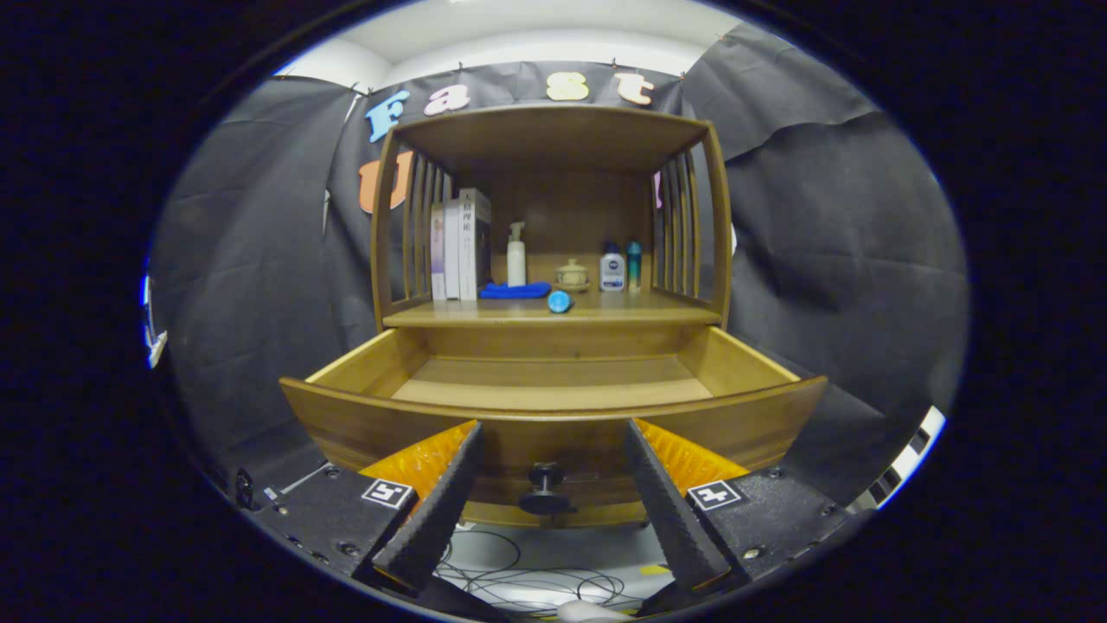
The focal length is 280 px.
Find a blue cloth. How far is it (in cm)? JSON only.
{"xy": [532, 291], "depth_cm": 59.9}
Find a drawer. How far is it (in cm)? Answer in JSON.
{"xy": [551, 382], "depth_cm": 42.9}
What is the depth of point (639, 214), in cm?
69.5
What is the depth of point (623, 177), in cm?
67.1
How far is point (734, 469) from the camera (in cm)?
8.1
